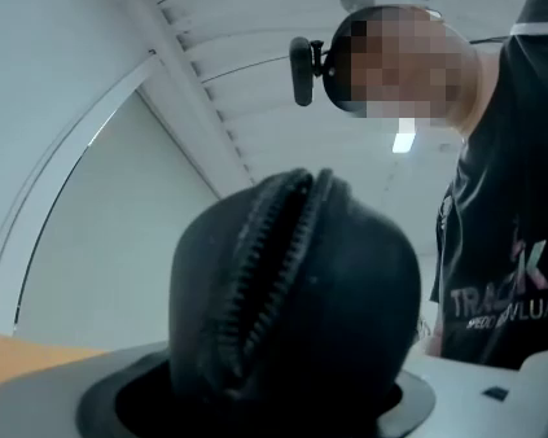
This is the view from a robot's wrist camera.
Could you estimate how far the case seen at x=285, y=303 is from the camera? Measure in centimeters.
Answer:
6 centimeters.
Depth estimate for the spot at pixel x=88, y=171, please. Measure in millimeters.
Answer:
726 millimeters.
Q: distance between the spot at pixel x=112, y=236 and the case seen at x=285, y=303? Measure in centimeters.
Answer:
113 centimeters.
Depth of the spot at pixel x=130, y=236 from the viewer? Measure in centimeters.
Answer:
94 centimeters.
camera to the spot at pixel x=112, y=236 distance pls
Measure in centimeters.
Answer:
82 centimeters.
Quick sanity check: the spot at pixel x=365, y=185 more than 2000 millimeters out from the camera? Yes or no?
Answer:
Yes.
